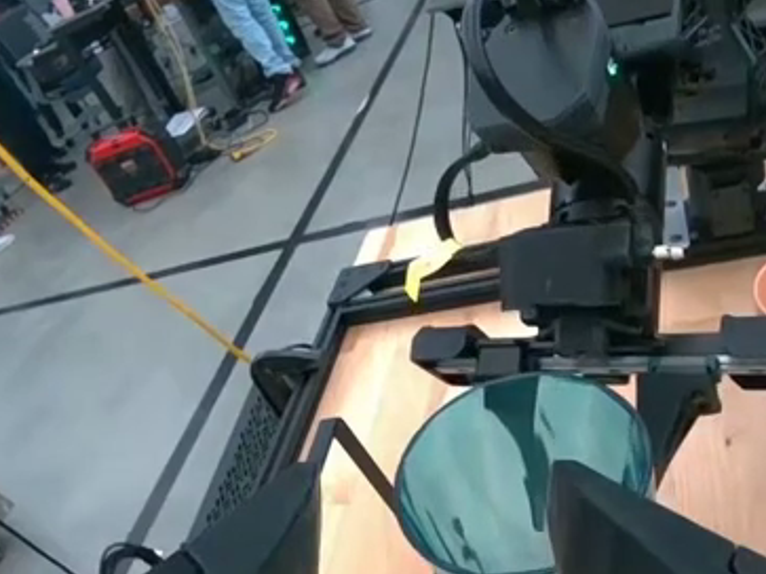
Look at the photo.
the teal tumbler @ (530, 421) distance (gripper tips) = 6.6 inches
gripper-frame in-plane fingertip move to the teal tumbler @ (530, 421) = right: 2.0 inches and down: 2.1 inches
